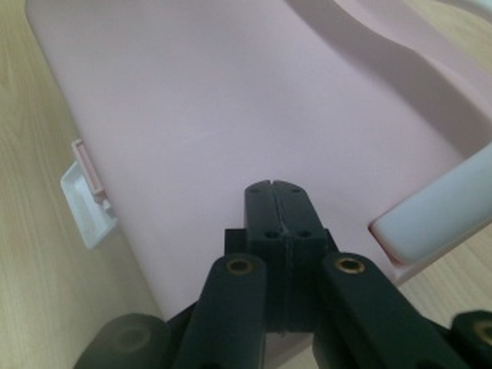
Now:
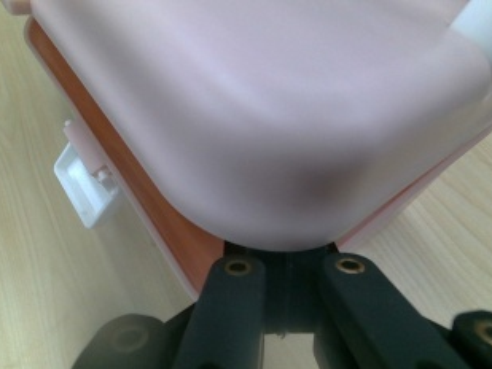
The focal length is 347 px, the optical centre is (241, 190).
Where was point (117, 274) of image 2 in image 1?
[123, 280]
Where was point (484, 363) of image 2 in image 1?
on the gripper
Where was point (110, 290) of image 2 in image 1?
[116, 296]
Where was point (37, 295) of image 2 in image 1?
[42, 297]
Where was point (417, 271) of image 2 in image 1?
[424, 293]
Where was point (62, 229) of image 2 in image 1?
[69, 231]
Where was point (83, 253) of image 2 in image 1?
[90, 257]
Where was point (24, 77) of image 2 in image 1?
[34, 71]
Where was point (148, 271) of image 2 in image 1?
hidden
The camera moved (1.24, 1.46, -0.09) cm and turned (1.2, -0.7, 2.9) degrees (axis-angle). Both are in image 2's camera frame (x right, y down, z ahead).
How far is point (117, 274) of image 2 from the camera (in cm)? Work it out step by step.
In image 1: (123, 280)
Lens distortion: small
Without the rotation = (123, 280) rotated by (-1.2, 0.7, -2.9) degrees = (132, 293)
Parallax in y = 293 - 274 = 19 px
Pixels from centre = 293 - 190 = 103 px
Depth = (focal length · move down - pixels from centre · move ahead) / parallax = (347 · 1.46 - 103 · (-0.09)) / 19 = (506.62 - (-9.27)) / 19 = 515.89 / 19 = 27.2 cm
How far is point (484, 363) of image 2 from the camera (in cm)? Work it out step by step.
In image 1: it moves with the camera, so can't triangulate
Depth ≈ 5.2 cm
